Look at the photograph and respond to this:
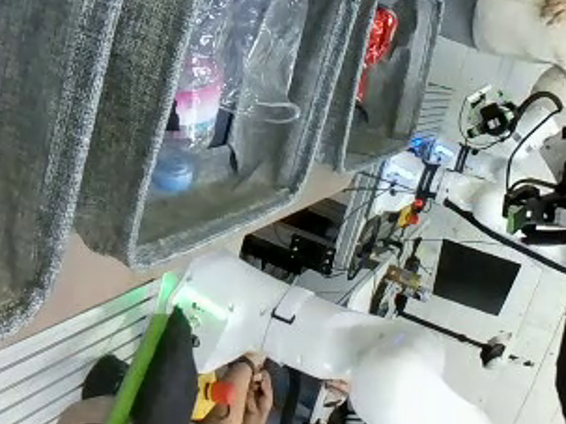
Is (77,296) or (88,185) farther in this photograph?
(77,296)

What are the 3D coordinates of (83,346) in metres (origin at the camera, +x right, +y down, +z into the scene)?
(-0.247, 0.168, 0.806)

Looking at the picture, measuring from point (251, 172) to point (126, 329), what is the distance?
0.375m

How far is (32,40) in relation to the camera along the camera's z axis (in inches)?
11.62

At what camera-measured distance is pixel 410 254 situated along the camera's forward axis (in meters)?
2.736

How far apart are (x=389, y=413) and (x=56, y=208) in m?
0.637

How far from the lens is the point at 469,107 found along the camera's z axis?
197.3cm

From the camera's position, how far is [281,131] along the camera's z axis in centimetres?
63.0

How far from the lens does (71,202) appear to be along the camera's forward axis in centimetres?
30.6

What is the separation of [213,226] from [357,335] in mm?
473

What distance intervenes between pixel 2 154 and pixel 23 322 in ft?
0.271

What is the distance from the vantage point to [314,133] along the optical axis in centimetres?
62.0

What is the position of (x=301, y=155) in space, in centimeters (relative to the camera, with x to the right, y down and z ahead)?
(1.7, -5.2, 62.6)

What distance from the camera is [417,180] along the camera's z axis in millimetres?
2144

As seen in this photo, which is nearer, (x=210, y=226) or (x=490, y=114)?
(x=210, y=226)

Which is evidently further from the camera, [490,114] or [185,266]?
[490,114]

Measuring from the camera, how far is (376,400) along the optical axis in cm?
84.2
